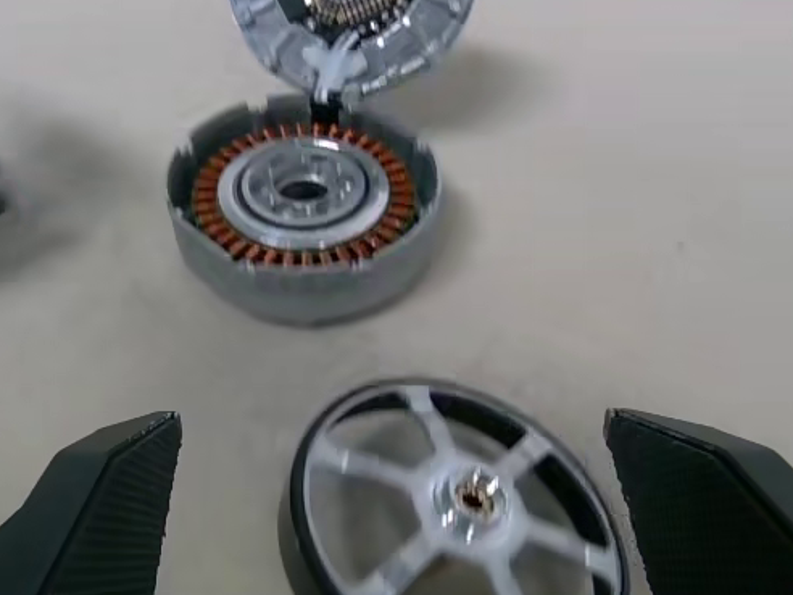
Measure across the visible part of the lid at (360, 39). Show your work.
Real size ≈ 7.4 cm
Edge pixels: (247, 39), (455, 39)
Size in pixels = 455 - 247 = 208 px
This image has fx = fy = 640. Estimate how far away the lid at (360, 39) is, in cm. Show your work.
Distance from the camera = focal length · real size / size in pixels = 640 · 7.4 / 208 = 22.8 cm
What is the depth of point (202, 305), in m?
0.215
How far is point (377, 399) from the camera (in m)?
0.173
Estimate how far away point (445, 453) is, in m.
0.159
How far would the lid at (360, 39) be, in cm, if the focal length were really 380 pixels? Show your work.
Distance from the camera = focal length · real size / size in pixels = 380 · 7.4 / 208 = 13.5 cm
